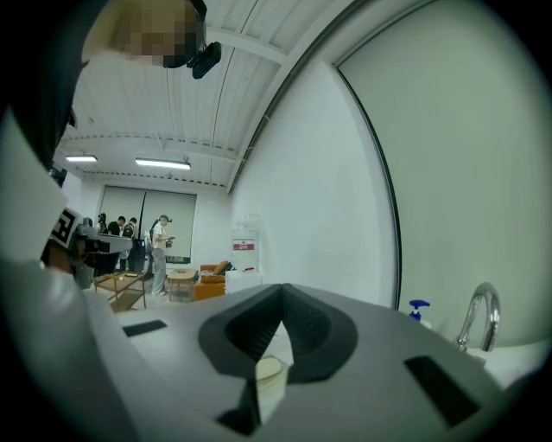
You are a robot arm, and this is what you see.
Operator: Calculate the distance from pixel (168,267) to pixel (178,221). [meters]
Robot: I get 1.537 m.
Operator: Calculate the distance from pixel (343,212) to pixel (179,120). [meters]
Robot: I get 2.639 m.
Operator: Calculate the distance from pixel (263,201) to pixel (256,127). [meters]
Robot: I get 1.325 m.
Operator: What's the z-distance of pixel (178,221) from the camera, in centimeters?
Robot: Looks like 363.6 cm.
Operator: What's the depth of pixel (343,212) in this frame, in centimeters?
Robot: Estimated at 48.2 cm.
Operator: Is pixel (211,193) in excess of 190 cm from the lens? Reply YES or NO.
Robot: YES
